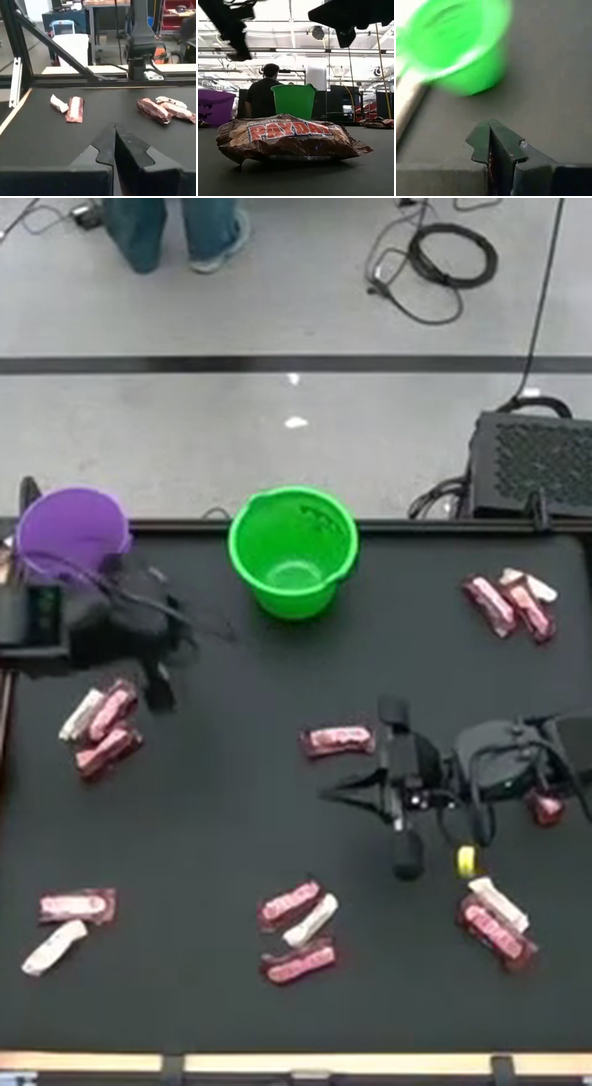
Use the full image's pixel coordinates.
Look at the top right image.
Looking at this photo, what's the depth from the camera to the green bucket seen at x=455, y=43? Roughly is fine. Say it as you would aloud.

Thirty-three centimetres

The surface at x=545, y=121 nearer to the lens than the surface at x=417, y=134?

Yes

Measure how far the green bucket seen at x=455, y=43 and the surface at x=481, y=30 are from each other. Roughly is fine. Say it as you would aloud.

Five centimetres

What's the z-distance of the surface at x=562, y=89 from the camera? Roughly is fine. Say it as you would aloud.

Thirty-one centimetres

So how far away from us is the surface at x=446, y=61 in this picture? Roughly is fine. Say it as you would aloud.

Thirty-two centimetres

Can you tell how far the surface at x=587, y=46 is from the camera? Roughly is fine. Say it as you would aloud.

Thirty-three centimetres

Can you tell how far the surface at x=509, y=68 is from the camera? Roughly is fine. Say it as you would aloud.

Thirty-five centimetres

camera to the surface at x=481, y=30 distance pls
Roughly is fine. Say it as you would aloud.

Thirty-two centimetres

